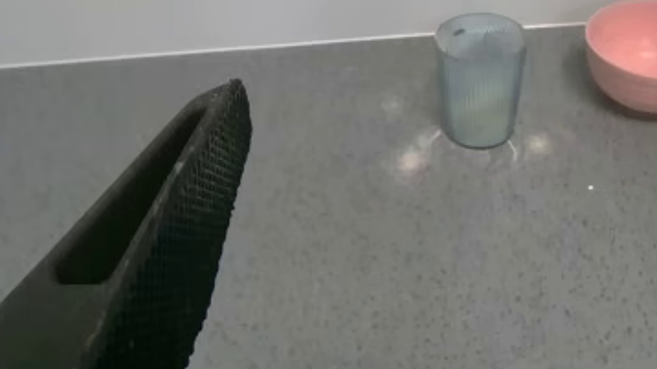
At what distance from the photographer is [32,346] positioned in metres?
0.074

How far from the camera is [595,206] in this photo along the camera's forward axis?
1.623 ft

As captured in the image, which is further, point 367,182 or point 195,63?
point 195,63

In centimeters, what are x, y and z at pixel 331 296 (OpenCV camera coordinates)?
(0.4, 8.7, 48.1)

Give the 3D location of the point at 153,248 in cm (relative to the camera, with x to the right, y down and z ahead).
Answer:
(-2.3, 0.8, 8.6)

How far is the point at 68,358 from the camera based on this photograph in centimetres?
7.2

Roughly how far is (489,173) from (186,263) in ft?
1.575

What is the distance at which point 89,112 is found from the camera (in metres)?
0.708

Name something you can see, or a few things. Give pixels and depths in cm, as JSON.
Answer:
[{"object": "cup", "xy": [479, 79], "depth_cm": 48.5}]

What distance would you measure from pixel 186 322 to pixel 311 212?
0.452 meters

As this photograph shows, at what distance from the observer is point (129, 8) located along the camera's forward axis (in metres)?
0.740

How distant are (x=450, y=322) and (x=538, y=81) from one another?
1.032 feet

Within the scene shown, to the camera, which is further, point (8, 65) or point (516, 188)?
point (8, 65)

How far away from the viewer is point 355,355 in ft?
1.454

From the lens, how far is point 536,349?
0.418 m

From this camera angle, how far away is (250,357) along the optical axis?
458mm

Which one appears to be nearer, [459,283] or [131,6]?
[459,283]

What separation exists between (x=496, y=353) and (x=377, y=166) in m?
0.219
